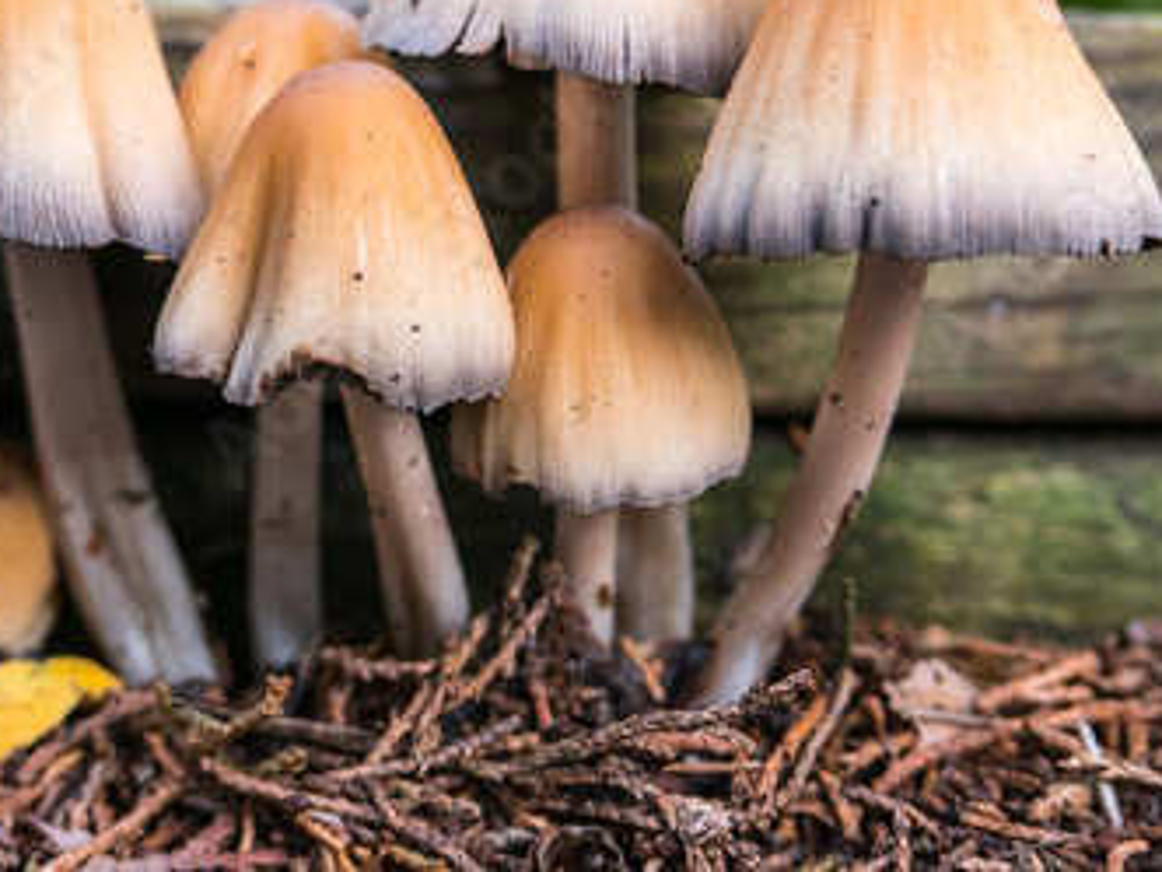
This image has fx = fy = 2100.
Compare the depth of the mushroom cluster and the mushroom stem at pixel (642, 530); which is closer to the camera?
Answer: the mushroom cluster
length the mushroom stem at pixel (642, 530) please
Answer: about 58 mm
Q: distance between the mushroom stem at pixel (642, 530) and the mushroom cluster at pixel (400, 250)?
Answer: about 50 mm
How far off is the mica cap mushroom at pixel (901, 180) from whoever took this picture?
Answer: about 176 mm
